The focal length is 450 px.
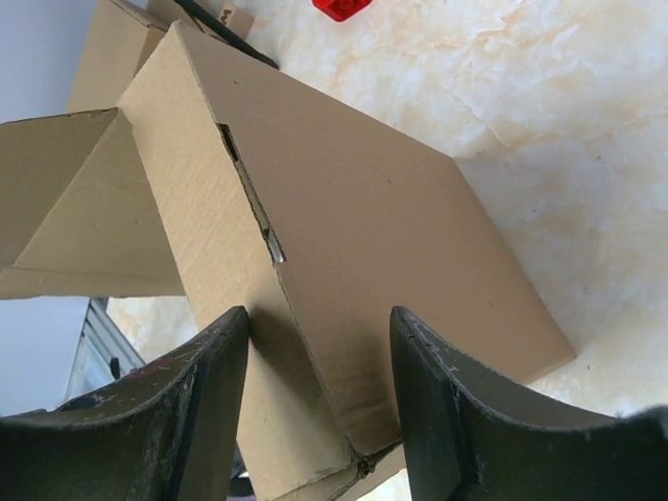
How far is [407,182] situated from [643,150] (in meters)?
0.16

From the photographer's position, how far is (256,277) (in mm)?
148

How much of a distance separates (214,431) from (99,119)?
0.546 ft

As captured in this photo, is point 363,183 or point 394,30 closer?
point 363,183

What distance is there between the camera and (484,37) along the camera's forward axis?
1.225 ft

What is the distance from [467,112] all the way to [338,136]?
0.618 feet

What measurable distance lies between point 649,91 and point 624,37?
44 millimetres

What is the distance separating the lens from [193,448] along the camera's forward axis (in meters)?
0.08

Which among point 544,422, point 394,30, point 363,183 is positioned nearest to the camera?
point 544,422

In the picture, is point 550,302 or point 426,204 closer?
point 426,204

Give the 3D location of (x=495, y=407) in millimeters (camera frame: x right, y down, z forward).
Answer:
(26, 25, 72)

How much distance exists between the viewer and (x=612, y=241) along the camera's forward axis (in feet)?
1.00

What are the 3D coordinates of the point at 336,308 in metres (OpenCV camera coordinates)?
(0.001, 0.019, 0.151)

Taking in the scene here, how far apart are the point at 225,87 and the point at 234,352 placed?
0.12 meters

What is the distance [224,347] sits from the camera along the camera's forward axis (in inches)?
4.30

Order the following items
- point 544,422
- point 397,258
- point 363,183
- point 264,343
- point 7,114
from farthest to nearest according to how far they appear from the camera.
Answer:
point 7,114
point 363,183
point 397,258
point 264,343
point 544,422

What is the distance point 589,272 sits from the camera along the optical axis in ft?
1.02

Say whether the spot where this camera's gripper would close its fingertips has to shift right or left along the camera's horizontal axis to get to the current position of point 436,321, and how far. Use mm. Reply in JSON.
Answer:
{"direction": "right", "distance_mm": 49}

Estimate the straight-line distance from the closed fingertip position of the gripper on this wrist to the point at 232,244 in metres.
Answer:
0.04

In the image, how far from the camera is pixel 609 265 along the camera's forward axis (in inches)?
12.00

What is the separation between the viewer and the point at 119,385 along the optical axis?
0.08 meters

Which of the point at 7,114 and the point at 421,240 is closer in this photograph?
the point at 421,240

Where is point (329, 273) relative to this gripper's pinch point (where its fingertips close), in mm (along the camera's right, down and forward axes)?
(3, -13, 11)

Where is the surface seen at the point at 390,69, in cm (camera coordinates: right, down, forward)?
(5.4, -17.4, 43.3)

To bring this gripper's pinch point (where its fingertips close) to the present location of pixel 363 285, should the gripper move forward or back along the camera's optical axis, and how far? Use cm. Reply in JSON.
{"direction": "forward", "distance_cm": 2.2}

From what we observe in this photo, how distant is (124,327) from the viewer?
74.3cm

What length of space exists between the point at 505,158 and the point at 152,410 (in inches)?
13.55
